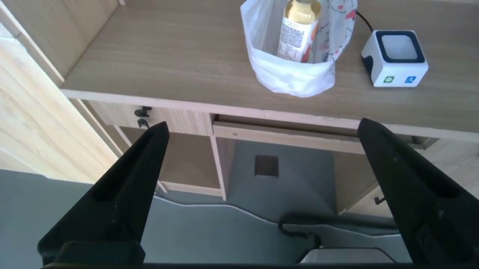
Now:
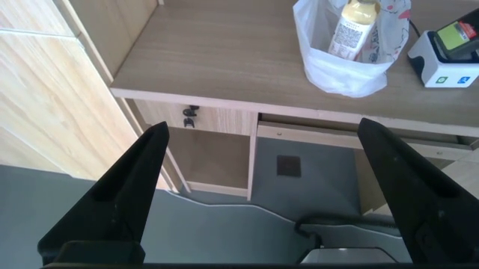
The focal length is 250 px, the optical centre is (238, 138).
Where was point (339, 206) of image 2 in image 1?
[315, 206]
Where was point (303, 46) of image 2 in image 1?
[248, 47]
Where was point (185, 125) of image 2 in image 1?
[140, 126]
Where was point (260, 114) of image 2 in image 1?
[214, 115]
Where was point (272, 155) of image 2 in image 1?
[250, 155]
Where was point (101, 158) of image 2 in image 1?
[70, 158]
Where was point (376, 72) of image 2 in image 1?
[316, 71]
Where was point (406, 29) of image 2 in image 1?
[350, 28]
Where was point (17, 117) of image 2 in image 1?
out of view
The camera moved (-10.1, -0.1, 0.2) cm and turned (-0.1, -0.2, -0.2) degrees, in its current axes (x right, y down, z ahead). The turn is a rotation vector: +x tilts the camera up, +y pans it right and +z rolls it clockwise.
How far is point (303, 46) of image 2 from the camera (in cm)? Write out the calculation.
Same point in image 1: (248, 47)
Lens distortion: small
Corrected for the turn = (248, 47) rotated by (0.1, 0.2, 0.2) degrees = (249, 47)
Disparity in x = 249 - 303 = -54 px
Pixels from centre = 249 - 238 = 11 px
Depth = (focal length * move right - pixels from centre * move ahead) / disparity = (250 * (-10.1) - 11 * 0.2) / (-54) = (-2525 - 2.2) / (-54) = -2527.2 / (-54) = 46.8 cm
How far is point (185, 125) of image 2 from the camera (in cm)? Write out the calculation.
Same point in image 1: (140, 126)
Lens distortion: small
Corrected for the turn = (140, 126) rotated by (0.1, 0.2, 0.2) degrees = (141, 125)
Disparity in x = 141 - 185 = -44 px
Pixels from centre = 141 - 238 = -97 px
Depth = (focal length * move right - pixels from centre * move ahead) / disparity = (250 * (-10.1) - (-97) * 0.2) / (-44) = (-2525 - (-19.4)) / (-44) = -2505.6 / (-44) = 56.9 cm
